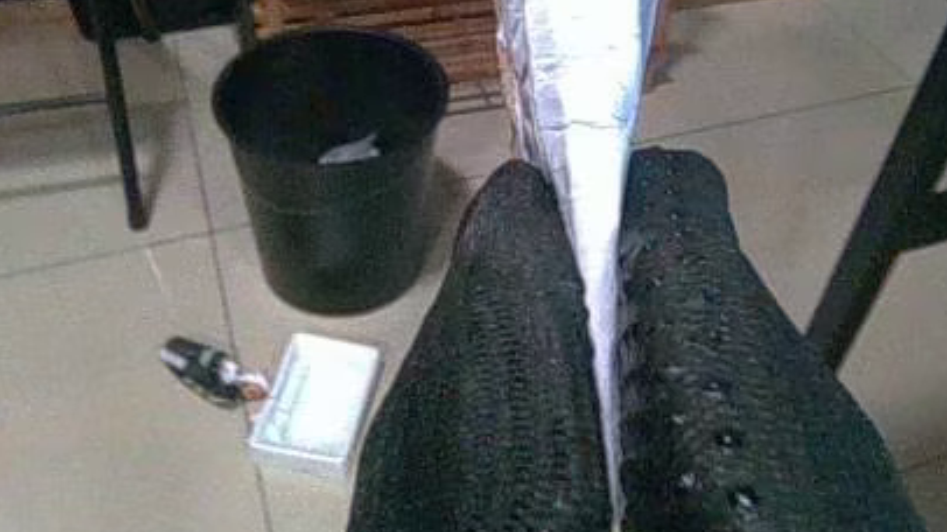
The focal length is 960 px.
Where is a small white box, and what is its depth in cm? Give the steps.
Position in the image: (306, 428)
Opposite edges: (294, 468), (336, 341)
Apparent size = sqrt((336 - 294)^2 + (468 - 341)^2) = 134 px
Real size: about 13.9 cm
Distance = focal length * real size / apparent size = 960 * 13.9 / 134 = 99.6 cm
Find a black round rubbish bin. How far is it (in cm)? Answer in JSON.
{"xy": [369, 208], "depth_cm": 98.0}
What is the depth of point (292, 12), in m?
1.339
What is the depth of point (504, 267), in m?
0.075
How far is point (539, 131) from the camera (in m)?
0.086
